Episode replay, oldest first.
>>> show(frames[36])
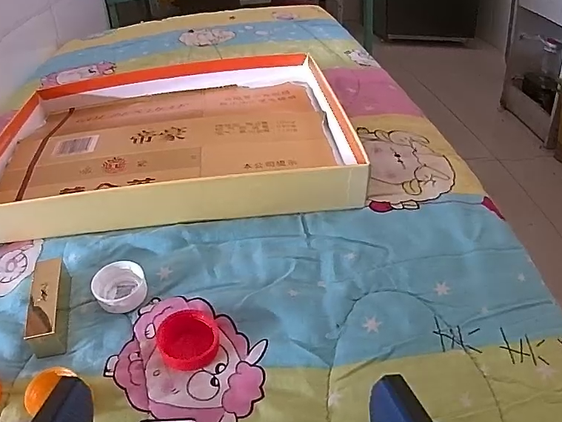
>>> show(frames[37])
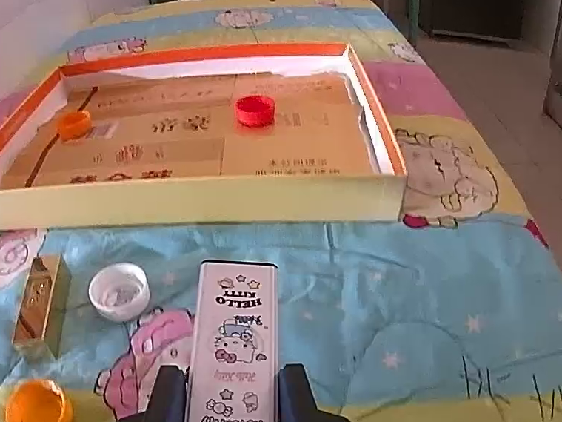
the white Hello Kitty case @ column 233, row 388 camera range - 11.8 cm
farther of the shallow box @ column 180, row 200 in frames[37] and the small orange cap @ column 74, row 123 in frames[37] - the small orange cap
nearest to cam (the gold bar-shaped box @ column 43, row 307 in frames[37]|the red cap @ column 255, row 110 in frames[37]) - the gold bar-shaped box
